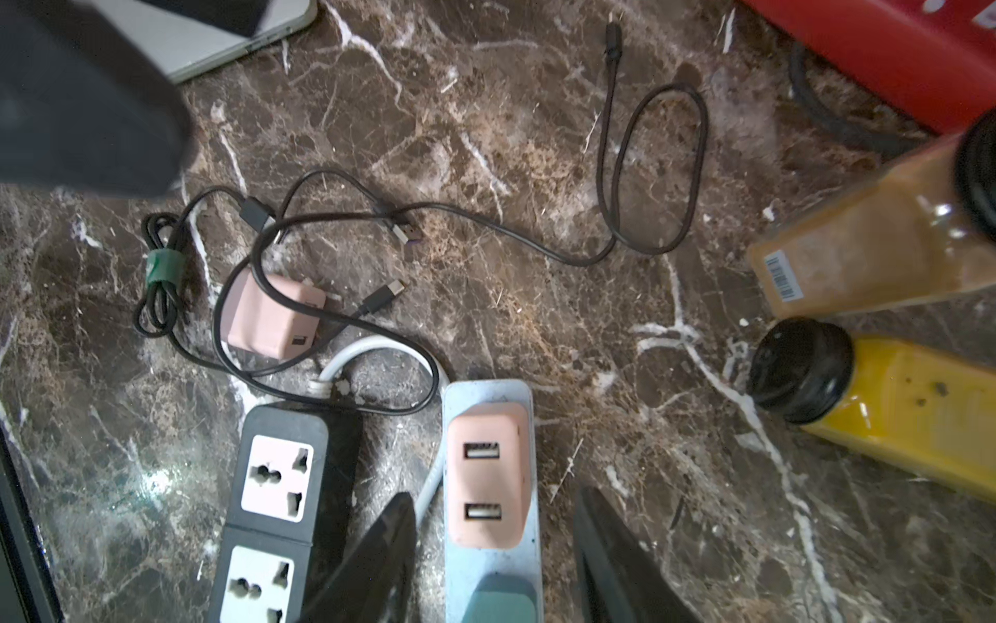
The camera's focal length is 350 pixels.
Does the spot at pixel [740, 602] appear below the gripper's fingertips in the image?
Yes.
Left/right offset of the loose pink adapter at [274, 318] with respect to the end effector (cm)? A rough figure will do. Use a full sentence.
Measured sideways from the fingers, the position of the loose pink adapter at [274, 318] is 12 centimetres to the left.
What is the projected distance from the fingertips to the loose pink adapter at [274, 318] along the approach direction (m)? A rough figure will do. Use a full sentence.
Along the tool axis, the loose pink adapter at [274, 318] sits beyond the tool tip by 0.10 metres.
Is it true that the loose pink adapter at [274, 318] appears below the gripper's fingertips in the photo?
No.
